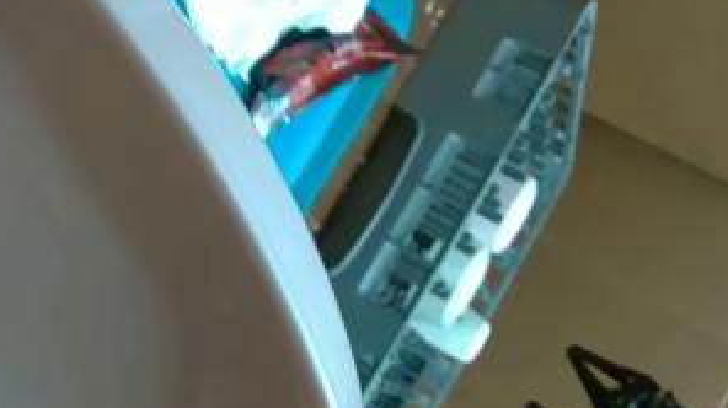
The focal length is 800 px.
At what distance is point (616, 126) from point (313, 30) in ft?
3.004

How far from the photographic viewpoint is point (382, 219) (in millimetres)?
654

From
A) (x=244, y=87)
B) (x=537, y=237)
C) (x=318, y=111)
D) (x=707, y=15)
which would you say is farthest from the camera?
(x=537, y=237)

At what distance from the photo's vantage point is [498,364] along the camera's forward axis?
120.4 centimetres

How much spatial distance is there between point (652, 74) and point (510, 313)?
420 mm

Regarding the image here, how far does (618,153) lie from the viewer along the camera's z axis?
1255 millimetres

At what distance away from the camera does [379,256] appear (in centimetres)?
64.6

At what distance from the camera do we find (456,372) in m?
1.066

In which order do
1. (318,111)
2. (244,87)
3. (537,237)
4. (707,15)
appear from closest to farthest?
(244,87) < (318,111) < (707,15) < (537,237)

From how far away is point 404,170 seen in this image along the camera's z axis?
663 mm

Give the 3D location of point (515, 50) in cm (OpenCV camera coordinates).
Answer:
(12.8, -13.0, 68.2)

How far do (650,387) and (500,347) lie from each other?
1.612 ft

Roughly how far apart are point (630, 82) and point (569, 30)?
0.410m

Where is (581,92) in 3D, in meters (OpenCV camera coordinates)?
(0.239, -0.123, 0.881)

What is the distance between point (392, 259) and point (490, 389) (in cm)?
62.4

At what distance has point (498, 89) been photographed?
0.674 meters

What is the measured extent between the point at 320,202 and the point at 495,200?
0.848ft

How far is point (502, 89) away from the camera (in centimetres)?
67.4

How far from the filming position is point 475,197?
2.141ft

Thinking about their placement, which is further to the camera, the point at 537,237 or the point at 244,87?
the point at 537,237

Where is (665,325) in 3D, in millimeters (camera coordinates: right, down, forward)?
(448, 181, 1183)
